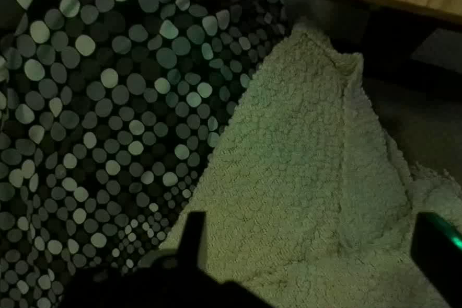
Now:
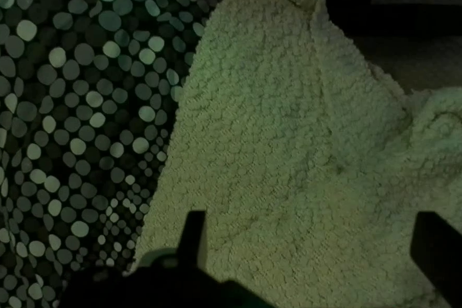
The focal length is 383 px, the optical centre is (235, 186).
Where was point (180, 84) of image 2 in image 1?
[218, 132]
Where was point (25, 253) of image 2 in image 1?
[42, 248]
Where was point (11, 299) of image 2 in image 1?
[19, 282]
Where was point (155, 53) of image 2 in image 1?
[202, 98]
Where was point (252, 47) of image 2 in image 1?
[289, 110]
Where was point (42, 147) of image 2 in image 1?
[79, 159]
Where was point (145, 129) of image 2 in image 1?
[177, 165]
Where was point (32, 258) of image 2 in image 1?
[48, 254]
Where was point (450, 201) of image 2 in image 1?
[426, 301]
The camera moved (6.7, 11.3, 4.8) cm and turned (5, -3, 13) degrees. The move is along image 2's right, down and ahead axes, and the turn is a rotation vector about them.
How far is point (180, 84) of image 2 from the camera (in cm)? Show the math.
Match in image 1: (218, 132)
Lens distortion: small
Without the rotation = (218, 132) rotated by (-5, 3, -13) degrees = (230, 168)
Parallax in y = 168 - 84 = 84 px
Pixels from centre = 168 - 186 = -18 px
Depth = (focal length * move down - pixels from centre * move ahead) / parallax = (383 * 11.3 - (-18) * 4.8) / 84 = (4327.9 - (-86.4)) / 84 = 4414.3 / 84 = 52.6 cm
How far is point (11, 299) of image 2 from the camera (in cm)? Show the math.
Match in image 1: (19, 282)
Lens distortion: small
Without the rotation = (19, 282) rotated by (-5, 3, -13) degrees = (69, 360)
Parallax in y = 360 - 299 = 61 px
Pixels from centre = 360 - 186 = 174 px
Depth = (focal length * move down - pixels from centre * move ahead) / parallax = (383 * 11.3 - 174 * 4.8) / 61 = (4327.9 - 835.2) / 61 = 3492.7 / 61 = 57.3 cm
